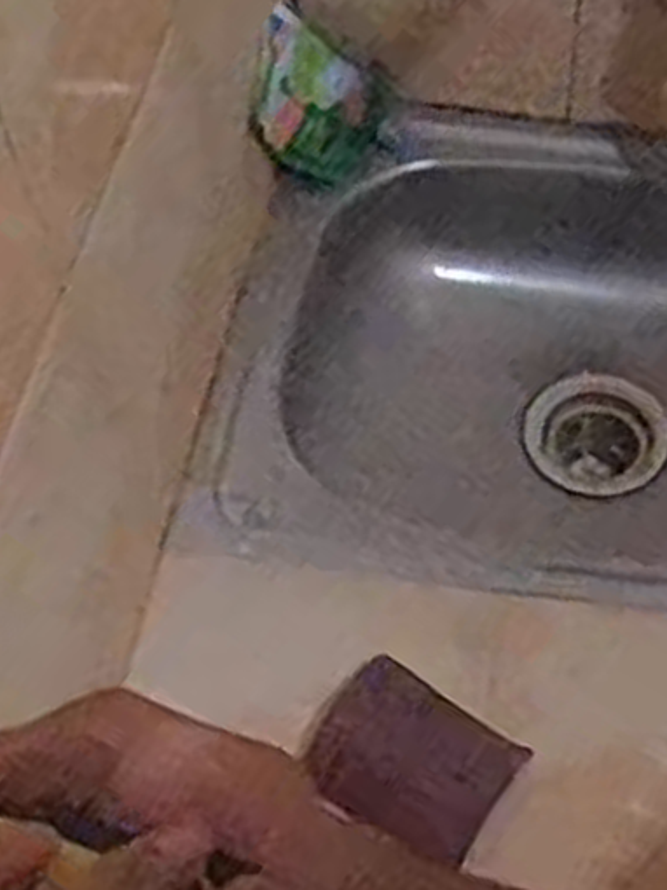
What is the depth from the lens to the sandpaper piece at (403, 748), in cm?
72.2
